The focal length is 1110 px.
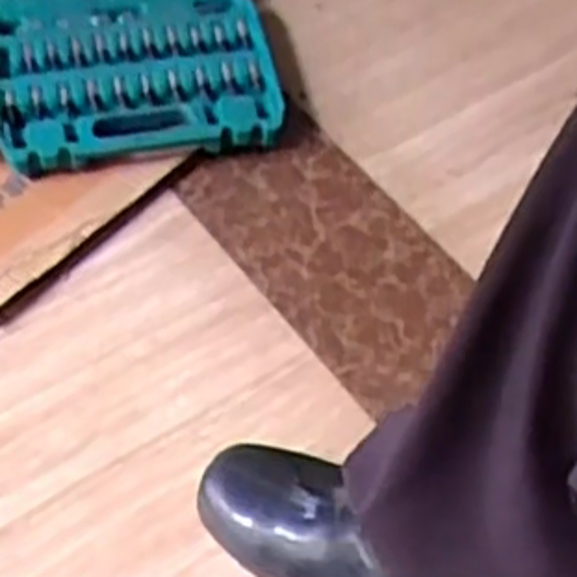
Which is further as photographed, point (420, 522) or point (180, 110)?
point (180, 110)

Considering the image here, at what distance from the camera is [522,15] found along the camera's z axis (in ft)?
3.707

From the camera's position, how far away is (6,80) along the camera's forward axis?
0.974m

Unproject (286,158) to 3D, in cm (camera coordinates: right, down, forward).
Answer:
(-0.2, -11.2, 98.1)

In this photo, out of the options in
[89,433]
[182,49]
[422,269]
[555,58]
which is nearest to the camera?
[89,433]

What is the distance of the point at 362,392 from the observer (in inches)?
33.71

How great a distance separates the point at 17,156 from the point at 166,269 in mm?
158

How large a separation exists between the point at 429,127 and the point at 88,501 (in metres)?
0.482

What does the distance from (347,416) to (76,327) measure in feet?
0.746

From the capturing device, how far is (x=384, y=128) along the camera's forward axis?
106.4cm

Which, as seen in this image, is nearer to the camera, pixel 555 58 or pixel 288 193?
pixel 288 193

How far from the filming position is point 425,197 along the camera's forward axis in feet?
3.124

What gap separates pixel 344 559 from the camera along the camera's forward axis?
0.692 metres

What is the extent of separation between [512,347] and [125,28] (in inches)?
25.52

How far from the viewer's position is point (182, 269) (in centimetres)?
92.1

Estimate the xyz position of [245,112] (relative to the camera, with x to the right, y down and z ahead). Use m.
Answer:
(-0.037, -0.149, 0.961)

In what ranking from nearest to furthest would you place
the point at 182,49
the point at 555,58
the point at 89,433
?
the point at 89,433
the point at 182,49
the point at 555,58

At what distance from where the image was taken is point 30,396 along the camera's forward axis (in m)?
0.845

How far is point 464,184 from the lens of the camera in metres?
0.993

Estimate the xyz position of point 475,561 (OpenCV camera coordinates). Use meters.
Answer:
(0.091, 0.132, 0.534)

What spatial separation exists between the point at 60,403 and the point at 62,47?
1.119ft

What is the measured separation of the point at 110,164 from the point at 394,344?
0.943 ft

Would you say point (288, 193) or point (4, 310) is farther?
point (288, 193)
